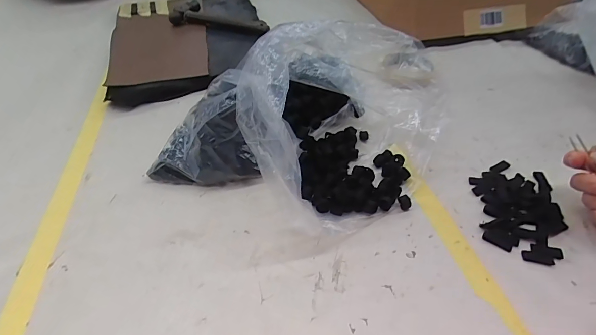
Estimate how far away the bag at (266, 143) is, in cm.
36.1
